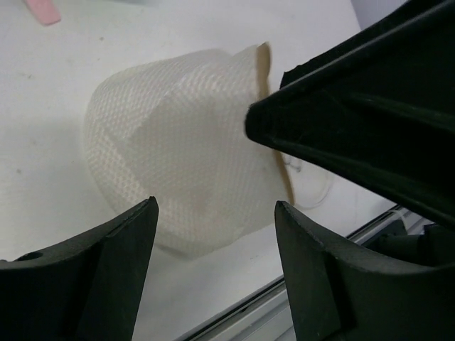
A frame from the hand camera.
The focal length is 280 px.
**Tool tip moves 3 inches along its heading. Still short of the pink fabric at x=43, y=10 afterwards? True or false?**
True.

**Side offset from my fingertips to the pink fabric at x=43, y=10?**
Left by 0.151 meters.

